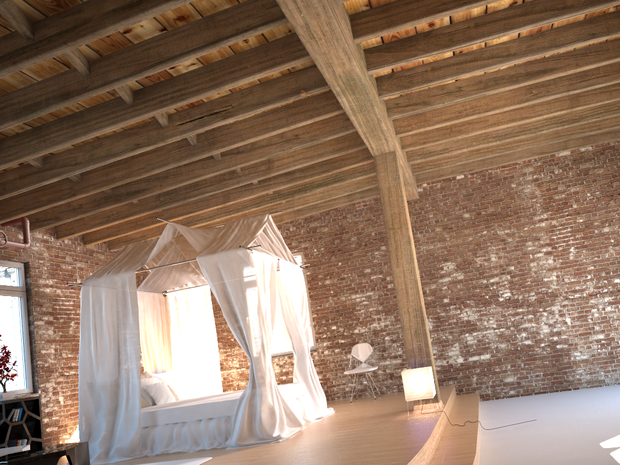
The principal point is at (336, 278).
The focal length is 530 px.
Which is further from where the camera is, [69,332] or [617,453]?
[69,332]

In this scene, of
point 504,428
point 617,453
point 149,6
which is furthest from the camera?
point 504,428

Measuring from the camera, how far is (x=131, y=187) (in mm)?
7032

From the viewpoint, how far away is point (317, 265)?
9413 mm

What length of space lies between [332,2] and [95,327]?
14.8 feet

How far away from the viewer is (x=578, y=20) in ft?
17.0

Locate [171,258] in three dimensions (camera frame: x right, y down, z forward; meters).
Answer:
(-2.31, -0.29, 7.44)

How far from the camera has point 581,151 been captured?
845 cm

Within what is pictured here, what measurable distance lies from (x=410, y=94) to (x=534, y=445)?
13.1ft

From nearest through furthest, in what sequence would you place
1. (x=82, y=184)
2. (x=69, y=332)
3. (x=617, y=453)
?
(x=617, y=453)
(x=82, y=184)
(x=69, y=332)

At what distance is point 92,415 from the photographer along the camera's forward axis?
20.4ft

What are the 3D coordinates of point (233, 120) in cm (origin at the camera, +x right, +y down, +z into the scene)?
(-106, -162, 546)

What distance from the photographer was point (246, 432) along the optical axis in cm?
558

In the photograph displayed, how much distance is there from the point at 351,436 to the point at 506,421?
7.46 feet

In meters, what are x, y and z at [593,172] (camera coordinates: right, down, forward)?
(4.02, -1.67, 8.38)

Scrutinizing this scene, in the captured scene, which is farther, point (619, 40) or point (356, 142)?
point (356, 142)

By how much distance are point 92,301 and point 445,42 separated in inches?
189

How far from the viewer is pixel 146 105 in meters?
5.00

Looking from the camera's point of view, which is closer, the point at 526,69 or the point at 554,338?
the point at 526,69

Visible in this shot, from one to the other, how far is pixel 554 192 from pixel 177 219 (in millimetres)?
5942

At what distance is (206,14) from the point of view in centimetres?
421

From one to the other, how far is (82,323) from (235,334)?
193cm

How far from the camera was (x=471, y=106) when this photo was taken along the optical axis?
6557mm
